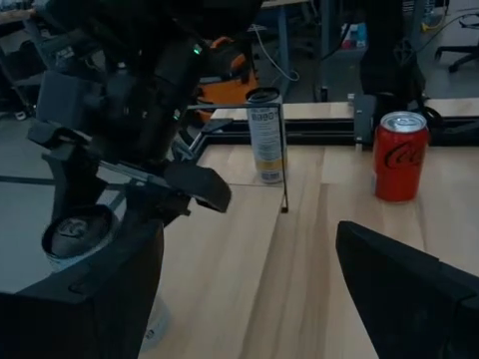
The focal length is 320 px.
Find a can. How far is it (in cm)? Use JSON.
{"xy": [401, 141], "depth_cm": 41.2}
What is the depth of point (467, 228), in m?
0.42
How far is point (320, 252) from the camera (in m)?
0.43
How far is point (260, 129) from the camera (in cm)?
49.6
